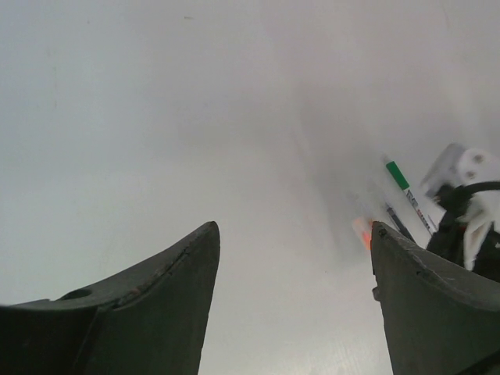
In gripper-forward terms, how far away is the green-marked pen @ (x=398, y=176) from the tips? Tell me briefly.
Looks like 9 inches.
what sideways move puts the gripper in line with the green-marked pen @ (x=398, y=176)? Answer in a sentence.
I'd say 5 inches right.
